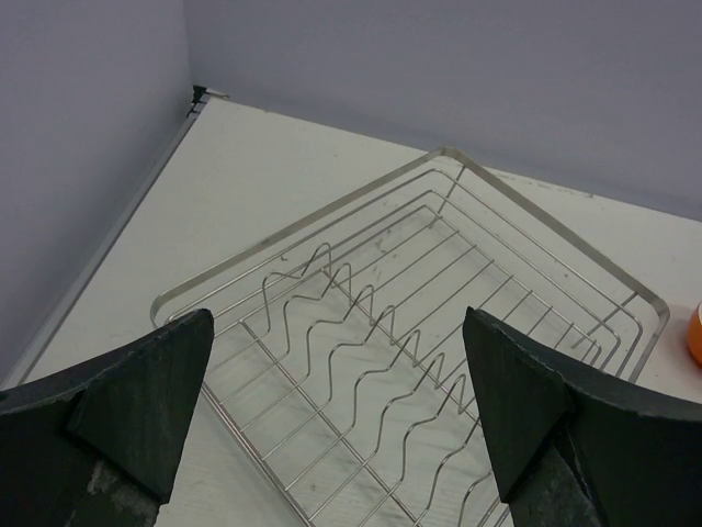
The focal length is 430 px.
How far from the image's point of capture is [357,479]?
1.219 feet

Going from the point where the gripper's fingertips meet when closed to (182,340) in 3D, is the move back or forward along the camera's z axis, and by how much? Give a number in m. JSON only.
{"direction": "back", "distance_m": 0.027}

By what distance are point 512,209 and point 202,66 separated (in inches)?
21.20

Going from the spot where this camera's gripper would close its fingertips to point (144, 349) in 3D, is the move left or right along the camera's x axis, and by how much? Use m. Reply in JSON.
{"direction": "left", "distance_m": 0.043}

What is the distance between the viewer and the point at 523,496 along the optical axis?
9.7cm

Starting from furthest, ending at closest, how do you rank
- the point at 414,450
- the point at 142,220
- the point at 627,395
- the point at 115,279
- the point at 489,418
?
the point at 142,220, the point at 115,279, the point at 414,450, the point at 489,418, the point at 627,395

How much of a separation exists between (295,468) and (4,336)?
0.945ft

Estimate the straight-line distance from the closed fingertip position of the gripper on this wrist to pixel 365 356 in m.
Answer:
0.31

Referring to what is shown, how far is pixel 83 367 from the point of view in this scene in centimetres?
9.3

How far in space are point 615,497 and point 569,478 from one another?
1.1 centimetres

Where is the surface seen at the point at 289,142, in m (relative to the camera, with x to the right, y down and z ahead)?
(-0.104, -0.189, 0.647)

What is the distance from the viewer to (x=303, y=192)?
58.4 centimetres

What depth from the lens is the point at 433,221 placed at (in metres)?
0.60

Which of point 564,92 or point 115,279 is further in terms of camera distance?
point 564,92

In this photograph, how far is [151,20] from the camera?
53.0 centimetres

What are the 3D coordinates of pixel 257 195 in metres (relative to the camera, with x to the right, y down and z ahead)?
(-0.132, -0.093, 0.562)

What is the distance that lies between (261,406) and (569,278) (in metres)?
0.44

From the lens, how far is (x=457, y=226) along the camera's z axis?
1.987 ft

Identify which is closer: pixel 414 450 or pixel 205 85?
pixel 414 450

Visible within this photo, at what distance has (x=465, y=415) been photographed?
1.411 feet

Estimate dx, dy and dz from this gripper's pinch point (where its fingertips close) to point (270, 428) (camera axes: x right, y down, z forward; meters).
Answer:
(-0.070, 0.121, 0.234)

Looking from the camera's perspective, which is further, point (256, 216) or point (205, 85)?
point (205, 85)

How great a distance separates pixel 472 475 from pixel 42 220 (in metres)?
0.47

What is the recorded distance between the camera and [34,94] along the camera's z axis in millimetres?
363

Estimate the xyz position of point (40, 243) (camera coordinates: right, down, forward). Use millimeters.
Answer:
(-308, -23, 409)

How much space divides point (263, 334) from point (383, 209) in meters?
0.25

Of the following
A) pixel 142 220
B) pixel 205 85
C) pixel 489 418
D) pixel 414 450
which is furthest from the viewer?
pixel 205 85
